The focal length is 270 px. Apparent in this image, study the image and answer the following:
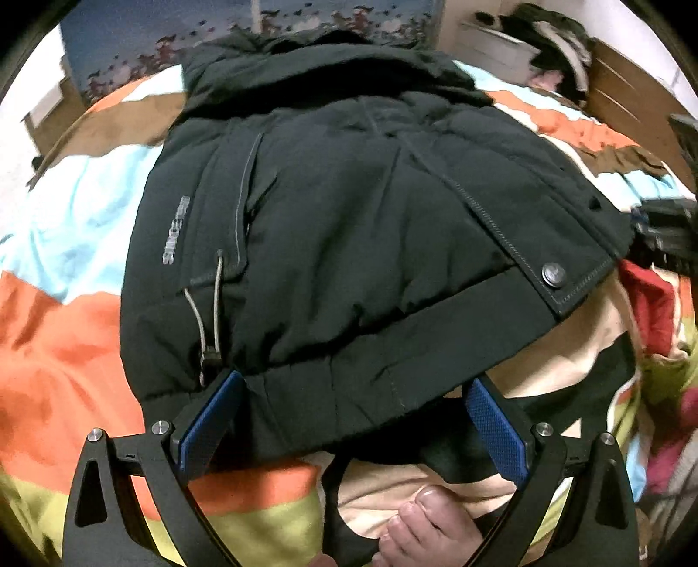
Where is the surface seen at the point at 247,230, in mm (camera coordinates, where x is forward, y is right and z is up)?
(136, -57, 36)

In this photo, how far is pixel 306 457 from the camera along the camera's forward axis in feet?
0.373

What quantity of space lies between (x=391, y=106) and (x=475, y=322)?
0.267m

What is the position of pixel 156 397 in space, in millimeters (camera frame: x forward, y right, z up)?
(97, -94, -49)

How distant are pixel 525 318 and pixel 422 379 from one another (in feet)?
0.181

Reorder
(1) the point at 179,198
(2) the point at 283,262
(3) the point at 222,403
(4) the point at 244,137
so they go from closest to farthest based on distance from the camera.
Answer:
(3) the point at 222,403 → (2) the point at 283,262 → (1) the point at 179,198 → (4) the point at 244,137

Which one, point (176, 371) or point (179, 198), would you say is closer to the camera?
point (176, 371)

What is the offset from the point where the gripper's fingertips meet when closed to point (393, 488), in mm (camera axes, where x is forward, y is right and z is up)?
(12, 27, -93)

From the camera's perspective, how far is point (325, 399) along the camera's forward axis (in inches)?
4.17

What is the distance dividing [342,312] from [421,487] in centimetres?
13.8

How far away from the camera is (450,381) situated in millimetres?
98

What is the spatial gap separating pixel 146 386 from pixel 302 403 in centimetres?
8.0

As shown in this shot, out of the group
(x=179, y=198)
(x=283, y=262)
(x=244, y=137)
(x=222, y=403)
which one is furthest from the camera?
(x=244, y=137)

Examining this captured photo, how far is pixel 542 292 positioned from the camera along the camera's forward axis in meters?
0.105

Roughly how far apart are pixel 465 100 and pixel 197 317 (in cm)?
45.2

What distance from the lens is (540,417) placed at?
0.362 feet

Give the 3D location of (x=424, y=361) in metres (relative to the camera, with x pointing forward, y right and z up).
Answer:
(0.106, 0.030, -0.027)

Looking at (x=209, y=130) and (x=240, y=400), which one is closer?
(x=240, y=400)

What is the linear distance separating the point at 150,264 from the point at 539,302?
206mm

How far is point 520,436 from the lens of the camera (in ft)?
0.203

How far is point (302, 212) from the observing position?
5.31 inches

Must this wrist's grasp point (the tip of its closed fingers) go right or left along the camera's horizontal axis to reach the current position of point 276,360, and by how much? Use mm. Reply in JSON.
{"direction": "left", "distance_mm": 34}

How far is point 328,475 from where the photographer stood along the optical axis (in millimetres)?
131

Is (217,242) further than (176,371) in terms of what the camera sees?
Yes

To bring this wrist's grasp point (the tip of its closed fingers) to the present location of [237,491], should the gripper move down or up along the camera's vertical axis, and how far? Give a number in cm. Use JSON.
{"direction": "down", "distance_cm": 5.8}

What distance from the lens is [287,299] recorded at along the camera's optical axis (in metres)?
0.118

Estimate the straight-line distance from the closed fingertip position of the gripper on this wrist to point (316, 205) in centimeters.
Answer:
8.4
